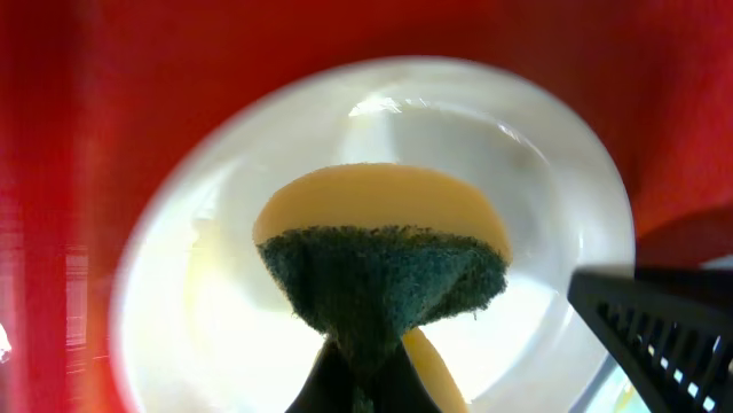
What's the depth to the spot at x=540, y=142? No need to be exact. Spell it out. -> fifteen centimetres
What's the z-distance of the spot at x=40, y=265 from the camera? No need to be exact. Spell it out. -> twelve centimetres
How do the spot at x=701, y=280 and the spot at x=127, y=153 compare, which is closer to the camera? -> the spot at x=127, y=153
